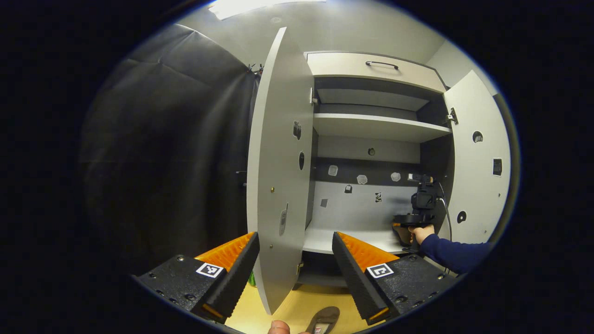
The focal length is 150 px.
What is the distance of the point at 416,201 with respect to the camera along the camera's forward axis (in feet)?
1.064

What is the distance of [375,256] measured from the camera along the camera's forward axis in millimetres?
85

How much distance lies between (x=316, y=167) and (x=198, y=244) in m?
0.738

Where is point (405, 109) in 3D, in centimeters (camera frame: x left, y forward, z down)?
(-51.4, 51.8, -32.1)

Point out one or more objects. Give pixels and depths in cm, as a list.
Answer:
- shoe cabinet (371, 125): 41.5 cm

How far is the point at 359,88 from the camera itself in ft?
1.448

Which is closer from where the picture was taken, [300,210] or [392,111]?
[300,210]

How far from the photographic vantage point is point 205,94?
0.573m

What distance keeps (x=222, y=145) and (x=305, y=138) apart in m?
0.573

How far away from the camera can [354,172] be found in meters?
0.613

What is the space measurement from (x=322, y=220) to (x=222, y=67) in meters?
1.139

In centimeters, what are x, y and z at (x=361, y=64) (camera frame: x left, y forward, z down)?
(-21.8, 35.3, -40.8)

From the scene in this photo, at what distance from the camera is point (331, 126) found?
0.482 metres

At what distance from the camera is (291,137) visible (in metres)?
0.243

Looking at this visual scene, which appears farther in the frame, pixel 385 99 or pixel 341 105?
pixel 341 105

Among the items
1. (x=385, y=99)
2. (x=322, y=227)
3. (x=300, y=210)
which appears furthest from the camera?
(x=322, y=227)

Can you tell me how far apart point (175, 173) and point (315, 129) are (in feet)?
2.069

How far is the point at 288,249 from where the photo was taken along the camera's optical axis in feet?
0.915
